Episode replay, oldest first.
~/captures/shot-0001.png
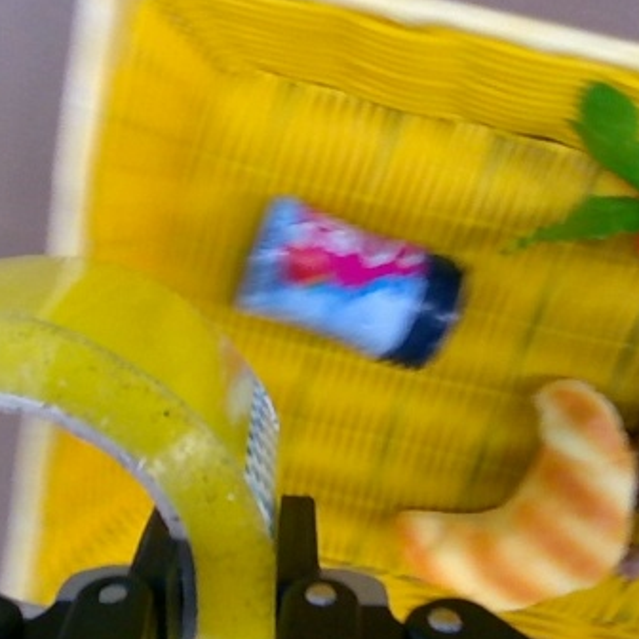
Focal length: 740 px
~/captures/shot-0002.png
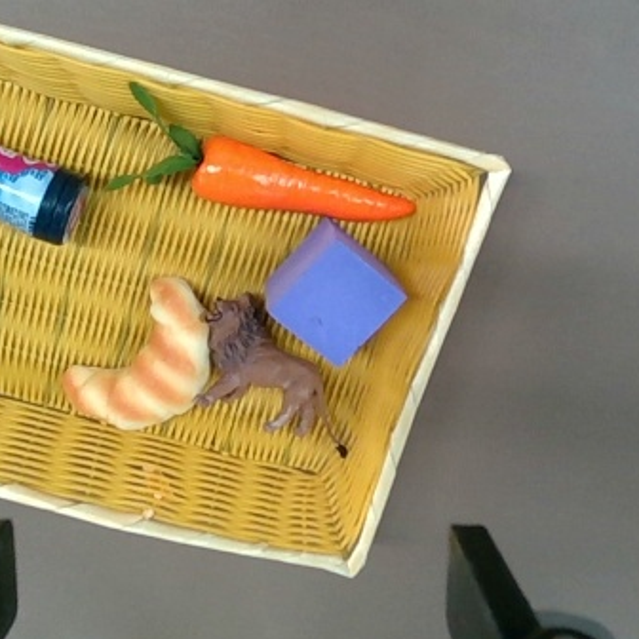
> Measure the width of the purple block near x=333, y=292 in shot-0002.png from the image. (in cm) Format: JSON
{"value_cm": 7.4}
